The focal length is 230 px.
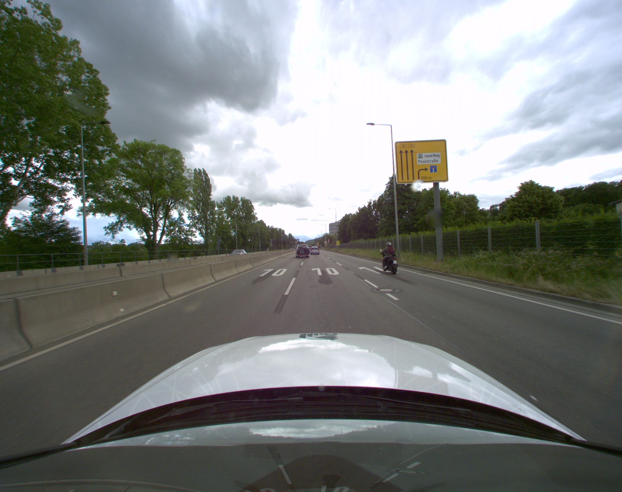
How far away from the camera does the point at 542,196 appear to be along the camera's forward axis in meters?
33.2

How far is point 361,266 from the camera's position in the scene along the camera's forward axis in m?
17.2

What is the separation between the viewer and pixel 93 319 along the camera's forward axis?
15.3 feet

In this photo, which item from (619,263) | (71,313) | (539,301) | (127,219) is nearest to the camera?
(71,313)

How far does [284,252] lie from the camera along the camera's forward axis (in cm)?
4282

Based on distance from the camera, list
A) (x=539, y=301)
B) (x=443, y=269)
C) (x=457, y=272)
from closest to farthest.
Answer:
(x=539, y=301), (x=457, y=272), (x=443, y=269)

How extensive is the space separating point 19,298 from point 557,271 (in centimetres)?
1280

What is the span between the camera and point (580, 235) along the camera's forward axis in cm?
860

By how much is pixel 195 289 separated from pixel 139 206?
33216mm

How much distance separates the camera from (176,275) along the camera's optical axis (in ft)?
26.0

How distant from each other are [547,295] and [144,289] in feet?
35.8

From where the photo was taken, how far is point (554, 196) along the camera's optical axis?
3306cm

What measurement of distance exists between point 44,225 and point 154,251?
11434mm

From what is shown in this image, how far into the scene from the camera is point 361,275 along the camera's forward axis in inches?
460

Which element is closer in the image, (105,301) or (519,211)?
(105,301)

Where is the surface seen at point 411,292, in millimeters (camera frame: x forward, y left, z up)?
(7364, -3046, -1483)

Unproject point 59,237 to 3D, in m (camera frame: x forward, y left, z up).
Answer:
(23.53, 25.88, 0.73)

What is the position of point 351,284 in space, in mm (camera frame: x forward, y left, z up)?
(9286, -1453, -1567)

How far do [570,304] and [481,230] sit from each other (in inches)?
364

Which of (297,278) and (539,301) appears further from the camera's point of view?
(297,278)

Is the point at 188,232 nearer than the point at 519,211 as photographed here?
No

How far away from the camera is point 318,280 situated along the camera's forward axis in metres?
10.6

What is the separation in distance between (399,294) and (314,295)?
2577mm
